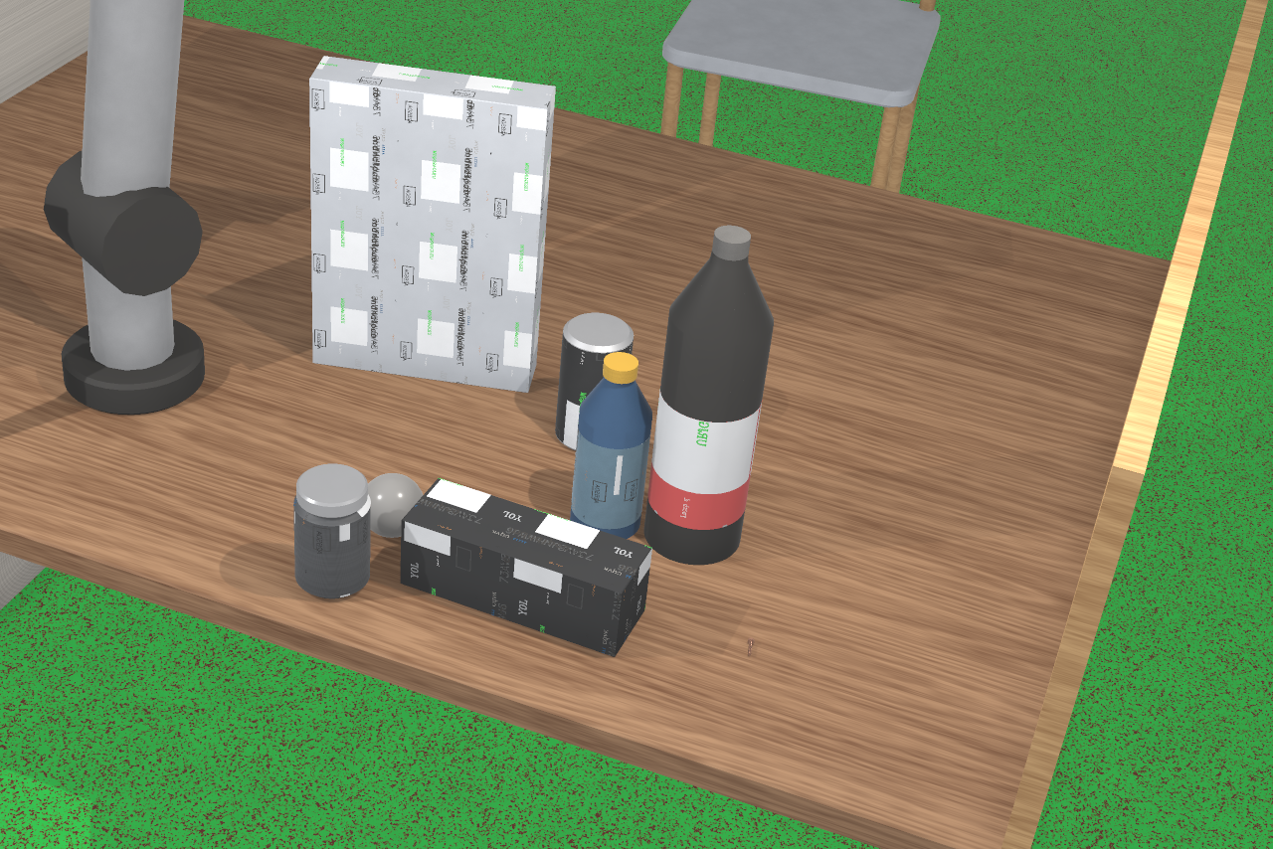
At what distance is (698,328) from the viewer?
1.53 metres

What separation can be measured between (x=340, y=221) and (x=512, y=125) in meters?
0.20

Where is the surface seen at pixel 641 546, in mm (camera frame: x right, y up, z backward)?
(5, -102, -1563)

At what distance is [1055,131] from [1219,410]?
3.539ft

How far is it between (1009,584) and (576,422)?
0.43 m

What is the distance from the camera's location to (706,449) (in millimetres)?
1589

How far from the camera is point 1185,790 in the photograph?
2495 mm

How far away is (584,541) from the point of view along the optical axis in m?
1.56

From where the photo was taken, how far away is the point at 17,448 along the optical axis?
67.37 inches

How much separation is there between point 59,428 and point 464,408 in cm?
38.0

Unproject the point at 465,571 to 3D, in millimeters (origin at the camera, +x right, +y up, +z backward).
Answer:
(-143, -123, -1566)

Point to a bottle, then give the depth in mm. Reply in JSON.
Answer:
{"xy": [709, 408], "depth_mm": 1564}

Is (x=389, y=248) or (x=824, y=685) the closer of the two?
(x=824, y=685)

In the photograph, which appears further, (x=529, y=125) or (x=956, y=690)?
(x=529, y=125)

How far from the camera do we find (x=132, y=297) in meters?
1.73

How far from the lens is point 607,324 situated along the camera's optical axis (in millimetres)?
1746

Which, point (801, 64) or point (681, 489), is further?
point (801, 64)

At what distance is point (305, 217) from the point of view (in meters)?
2.11
